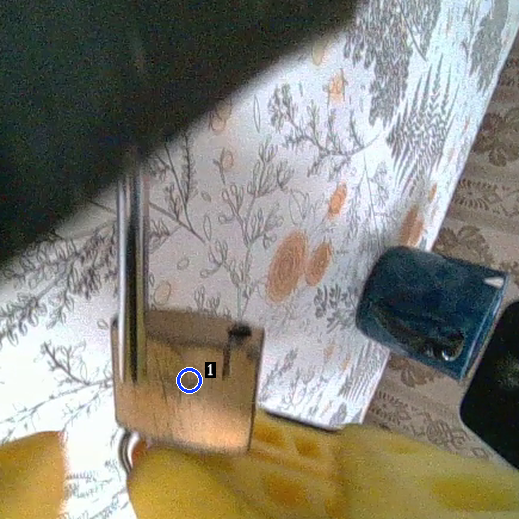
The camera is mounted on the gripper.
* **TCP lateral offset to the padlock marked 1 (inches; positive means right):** -0.1
